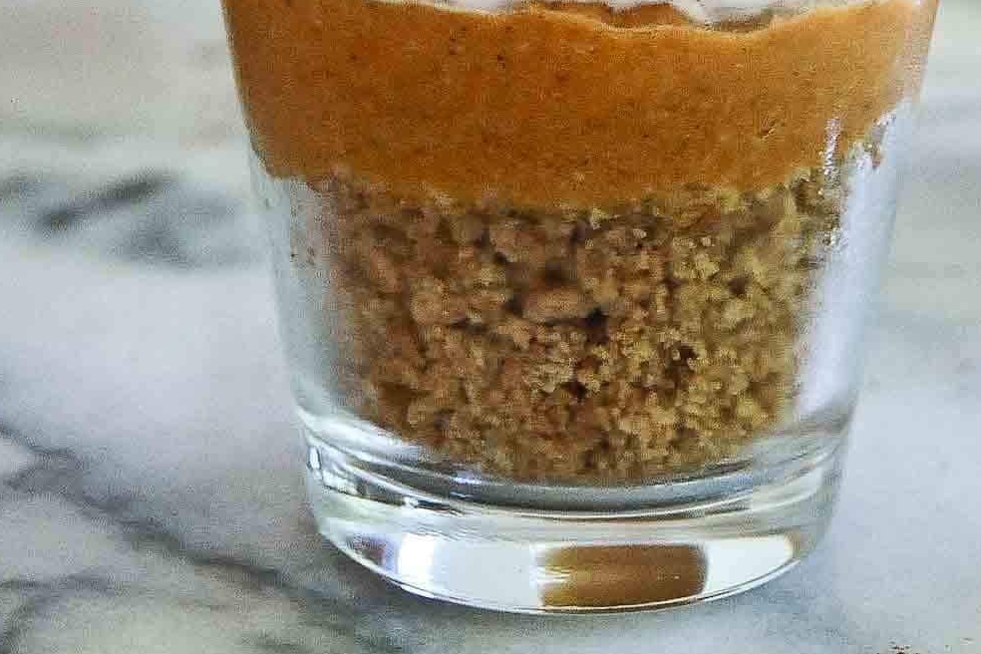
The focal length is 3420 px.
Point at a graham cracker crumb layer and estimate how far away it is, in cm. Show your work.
Position in the image: (574, 322)
Edges: (334, 327), (814, 316)
Size in the image = √((814 − 334)² + (327 − 316)²) = 480 px
Real size ≈ 3.8 cm
Distance from the camera = focal length × real size / size in the image = 3420 × 3.8 / 480 = 27.1 cm
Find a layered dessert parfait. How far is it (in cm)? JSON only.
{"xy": [577, 6], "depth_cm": 26.0}
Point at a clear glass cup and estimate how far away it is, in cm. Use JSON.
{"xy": [575, 201], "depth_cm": 26.4}
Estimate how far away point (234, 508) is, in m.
0.298
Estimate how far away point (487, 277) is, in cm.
26.6
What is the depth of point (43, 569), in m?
0.288
